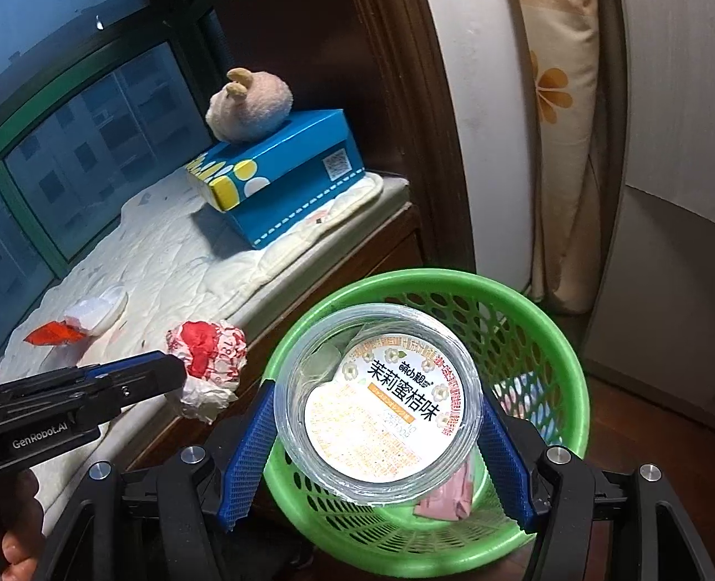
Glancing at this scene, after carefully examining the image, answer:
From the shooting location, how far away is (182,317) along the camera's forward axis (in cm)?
30.9

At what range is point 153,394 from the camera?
0.144m

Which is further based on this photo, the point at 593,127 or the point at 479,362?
the point at 593,127

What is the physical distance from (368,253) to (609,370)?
636 millimetres

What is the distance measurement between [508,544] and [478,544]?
0.069 feet

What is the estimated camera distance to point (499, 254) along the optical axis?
635 millimetres

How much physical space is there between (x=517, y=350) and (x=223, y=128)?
38.9 centimetres

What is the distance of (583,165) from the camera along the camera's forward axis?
48.0 cm

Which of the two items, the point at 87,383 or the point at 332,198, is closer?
the point at 87,383

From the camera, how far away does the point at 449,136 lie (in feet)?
1.194

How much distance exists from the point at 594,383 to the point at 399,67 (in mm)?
775

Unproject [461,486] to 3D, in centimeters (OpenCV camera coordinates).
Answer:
(13.1, 25.2, 37.2)

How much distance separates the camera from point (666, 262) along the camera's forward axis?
0.363m

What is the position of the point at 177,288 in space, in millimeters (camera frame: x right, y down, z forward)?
(-208, -3, 357)

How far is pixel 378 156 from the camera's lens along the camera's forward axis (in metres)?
0.376

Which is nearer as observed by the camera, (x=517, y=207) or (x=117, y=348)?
(x=117, y=348)

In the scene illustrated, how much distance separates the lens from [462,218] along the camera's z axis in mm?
441

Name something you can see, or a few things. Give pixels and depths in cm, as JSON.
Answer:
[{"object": "printed paper label", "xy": [378, 400], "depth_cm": 11.0}]
